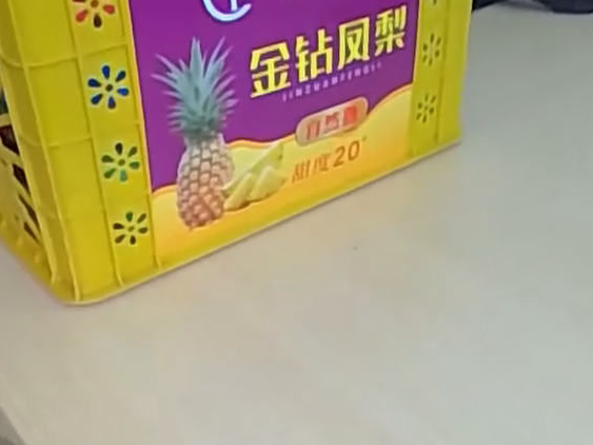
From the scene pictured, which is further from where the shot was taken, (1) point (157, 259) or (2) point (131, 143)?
(1) point (157, 259)

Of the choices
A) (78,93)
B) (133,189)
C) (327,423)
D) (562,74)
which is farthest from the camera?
(562,74)

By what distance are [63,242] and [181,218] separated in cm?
10.3

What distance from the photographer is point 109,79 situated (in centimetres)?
58.7

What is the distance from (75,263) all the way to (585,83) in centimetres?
85.5

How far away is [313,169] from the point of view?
0.771 meters

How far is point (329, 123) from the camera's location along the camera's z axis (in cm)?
76.0

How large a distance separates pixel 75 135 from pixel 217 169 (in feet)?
0.436

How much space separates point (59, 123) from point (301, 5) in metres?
0.232

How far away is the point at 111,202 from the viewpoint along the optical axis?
24.98 inches

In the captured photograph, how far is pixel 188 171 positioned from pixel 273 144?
0.086 meters

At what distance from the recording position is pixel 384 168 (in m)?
0.849

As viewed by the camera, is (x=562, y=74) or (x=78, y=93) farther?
(x=562, y=74)

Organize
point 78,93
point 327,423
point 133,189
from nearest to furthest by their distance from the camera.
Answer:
point 327,423 → point 78,93 → point 133,189

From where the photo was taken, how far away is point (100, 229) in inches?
25.11

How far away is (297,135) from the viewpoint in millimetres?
729

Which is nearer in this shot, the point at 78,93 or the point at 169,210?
the point at 78,93

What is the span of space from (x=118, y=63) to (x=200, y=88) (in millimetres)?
75

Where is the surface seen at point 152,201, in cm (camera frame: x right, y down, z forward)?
(-11.6, -1.6, 65.2)

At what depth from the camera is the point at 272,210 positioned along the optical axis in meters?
0.757

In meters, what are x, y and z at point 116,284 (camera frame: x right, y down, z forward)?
(-0.148, 0.050, 0.660)

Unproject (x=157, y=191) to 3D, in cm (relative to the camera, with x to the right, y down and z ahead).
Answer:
(-11.2, -2.5, 64.9)

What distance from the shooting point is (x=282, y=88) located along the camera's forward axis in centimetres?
69.8
